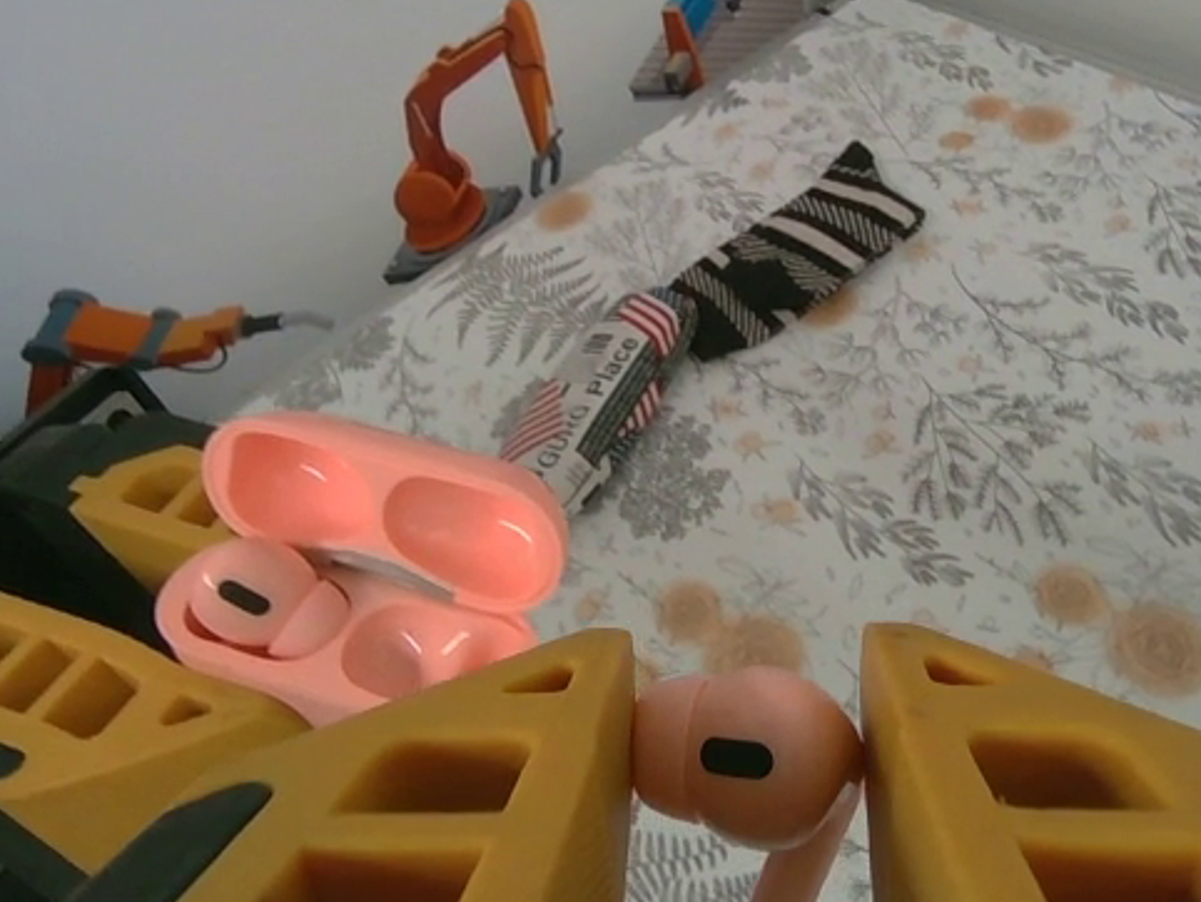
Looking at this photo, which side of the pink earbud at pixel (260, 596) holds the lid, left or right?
right
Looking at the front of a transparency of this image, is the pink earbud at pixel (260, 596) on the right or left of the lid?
left
